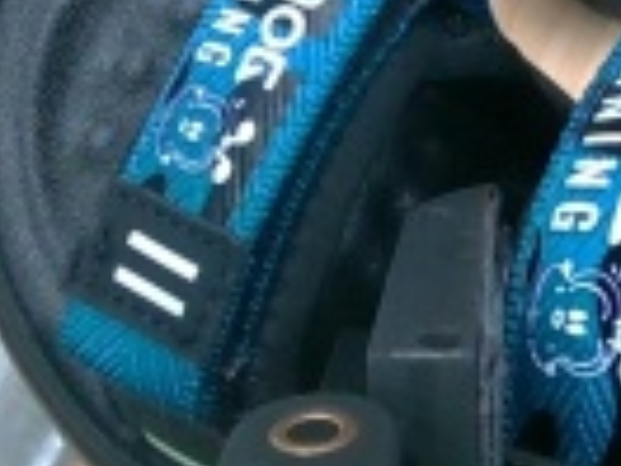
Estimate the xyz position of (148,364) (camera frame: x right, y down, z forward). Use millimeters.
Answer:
(-17, 15, 117)

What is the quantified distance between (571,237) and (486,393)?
0.65 inches

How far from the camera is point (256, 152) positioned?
4.35 inches

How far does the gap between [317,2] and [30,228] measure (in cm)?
7.0

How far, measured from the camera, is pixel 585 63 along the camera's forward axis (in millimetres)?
328

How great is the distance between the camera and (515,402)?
0.300 ft

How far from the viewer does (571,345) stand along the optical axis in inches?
3.46

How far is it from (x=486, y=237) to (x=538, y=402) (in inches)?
0.76

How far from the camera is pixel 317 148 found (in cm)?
11.2

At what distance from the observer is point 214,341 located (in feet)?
0.361

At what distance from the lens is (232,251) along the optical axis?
10.9 cm

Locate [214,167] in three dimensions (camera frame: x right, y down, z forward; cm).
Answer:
(-0.9, -0.7, 11.3)

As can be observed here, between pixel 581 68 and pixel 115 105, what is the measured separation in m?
0.200

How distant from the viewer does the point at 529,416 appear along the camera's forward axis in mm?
90

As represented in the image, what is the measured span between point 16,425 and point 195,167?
0.773 ft

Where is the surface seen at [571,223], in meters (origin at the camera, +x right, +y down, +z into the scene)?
(0.024, -0.001, 0.090)

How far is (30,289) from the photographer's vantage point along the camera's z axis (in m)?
0.163
